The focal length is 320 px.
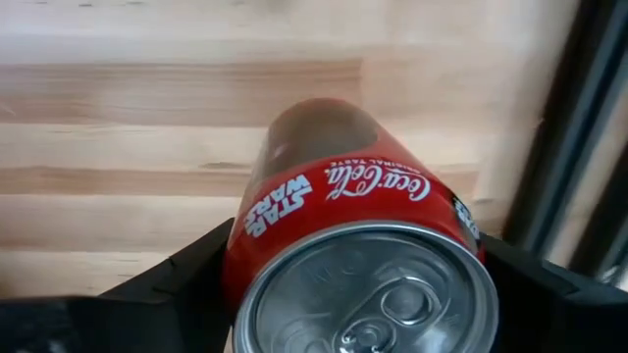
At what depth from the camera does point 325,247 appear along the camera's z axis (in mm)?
60

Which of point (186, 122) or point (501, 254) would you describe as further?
point (186, 122)

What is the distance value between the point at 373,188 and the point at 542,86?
0.154m

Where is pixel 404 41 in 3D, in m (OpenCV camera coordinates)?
(0.041, -0.065, 0.152)

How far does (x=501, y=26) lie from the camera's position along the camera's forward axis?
5.89 inches

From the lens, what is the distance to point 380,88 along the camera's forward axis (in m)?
0.162

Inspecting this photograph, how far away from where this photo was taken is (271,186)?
7.3 centimetres

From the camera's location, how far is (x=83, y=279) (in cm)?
21.7

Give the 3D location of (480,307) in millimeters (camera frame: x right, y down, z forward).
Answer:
(35, 28, 68)

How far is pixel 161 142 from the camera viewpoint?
6.78 inches

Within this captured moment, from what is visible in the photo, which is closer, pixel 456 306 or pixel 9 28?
pixel 456 306

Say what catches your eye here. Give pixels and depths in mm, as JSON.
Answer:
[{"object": "red canned beverage", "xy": [358, 212], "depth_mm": 59}]

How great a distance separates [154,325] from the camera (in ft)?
0.173

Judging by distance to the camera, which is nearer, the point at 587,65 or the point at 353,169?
the point at 353,169

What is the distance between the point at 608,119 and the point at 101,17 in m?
0.252

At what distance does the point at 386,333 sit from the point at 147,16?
0.160 metres

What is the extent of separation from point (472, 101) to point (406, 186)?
127mm

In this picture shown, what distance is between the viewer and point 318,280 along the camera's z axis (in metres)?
0.063
